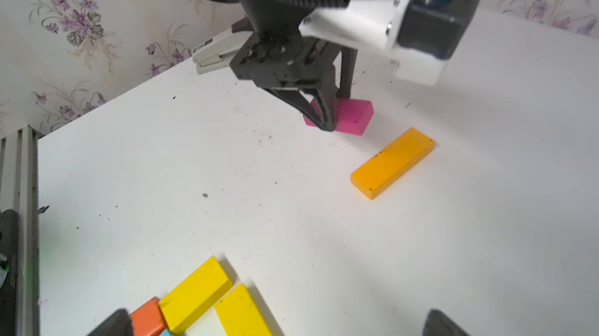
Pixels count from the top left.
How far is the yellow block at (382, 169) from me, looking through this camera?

0.297 m

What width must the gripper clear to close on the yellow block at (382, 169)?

0.031 m

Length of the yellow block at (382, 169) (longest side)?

0.094 m

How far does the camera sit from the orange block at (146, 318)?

0.252 m

